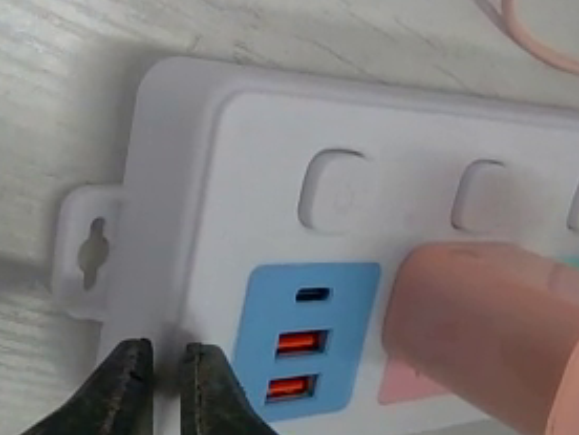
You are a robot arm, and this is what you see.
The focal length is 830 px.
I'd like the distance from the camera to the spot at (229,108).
Approximately 140 mm.
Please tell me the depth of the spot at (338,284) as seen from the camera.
Approximately 166 mm.
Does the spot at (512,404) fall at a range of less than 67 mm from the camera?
Nope.
